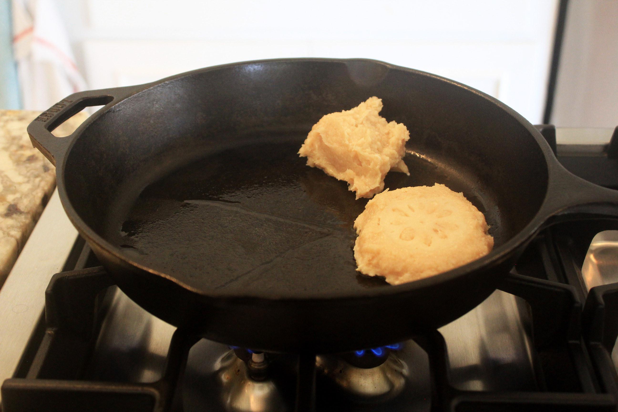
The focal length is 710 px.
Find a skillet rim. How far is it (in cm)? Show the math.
Position in the image: (356, 295)
Opposite edges: (60, 194), (542, 205)
Size in the image = √((542 - 60)² + (205 - 194)²) = 482 px
Physical size ≈ 26.4 cm
Distance = focal length × physical size / size in the image = 710 × 26.4 / 482 = 38.9 cm
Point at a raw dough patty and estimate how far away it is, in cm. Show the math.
Position in the image: (418, 233)
Opposite edges: (355, 243), (486, 225)
Size in the image = √((486 - 355)² + (243 - 225)²) = 132 px
Physical size ≈ 9.1 cm
Distance = focal length × physical size / size in the image = 710 × 9.1 / 132 = 48.9 cm
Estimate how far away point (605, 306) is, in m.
0.44
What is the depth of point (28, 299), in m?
0.48
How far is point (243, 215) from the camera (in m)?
0.54
